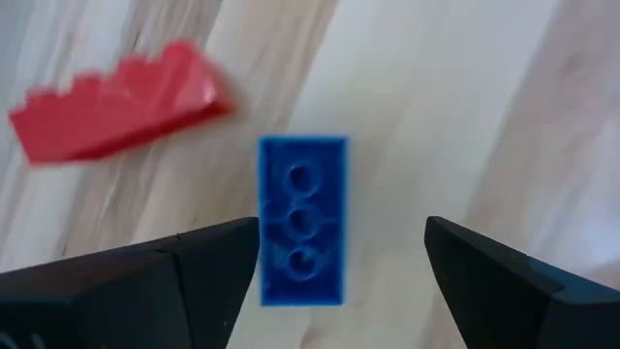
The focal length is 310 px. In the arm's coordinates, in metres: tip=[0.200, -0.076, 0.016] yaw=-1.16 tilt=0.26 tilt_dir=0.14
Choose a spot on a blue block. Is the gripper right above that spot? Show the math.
Blue block: pixel (308, 222)
Where the gripper would land: (339, 227)
Gap right in the picture: about -0.011 m
Gap up in the picture: about 0.003 m
Picture right, in the arm's axes = (cos(yaw), sin(yaw)) = (cos(-1.16), sin(-1.16)) = (0.399, -0.917)
Picture up, in the arm's axes = (-sin(yaw), cos(yaw)) = (0.917, 0.399)
Move = gap right * picture right + gap up * picture up = -0.011 * (0.399, -0.917) + 0.003 * (0.917, 0.399) = (-0.002, 0.011) m
Goal = tip + move = (0.200, -0.076) + (-0.002, 0.011) = (0.198, -0.065) m
Length of the move = sqrt((-0.002)^2 + 0.011^2) = 0.011 m
Lined up (within 0.02 m)? 0.011 < 0.02, so yes
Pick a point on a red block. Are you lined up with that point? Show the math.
Red block: pixel (121, 110)
Where the gripper would land: (339, 227)
Gap right in the picture: about -0.076 m
Gap up in the picture: about 0.043 m
Picture right, in the arm's axes = (cos(yaw), sin(yaw)) = (cos(-1.16), sin(-1.16)) = (0.399, -0.917)
Picture up, in the arm's axes = (-sin(yaw), cos(yaw)) = (0.917, 0.399)
Move = gap right * picture right + gap up * picture up = -0.076 * (0.399, -0.917) + 0.043 * (0.917, 0.399) = (0.009, 0.087) m
Goal = tip + move = (0.200, -0.076) + (0.009, 0.087) = (0.209, 0.011) m
Length of the move = sqrt(0.009^2 + 0.087^2) = 0.087 m
Lined up (within 0.02 m)? 0.087 >= 0.02, so no
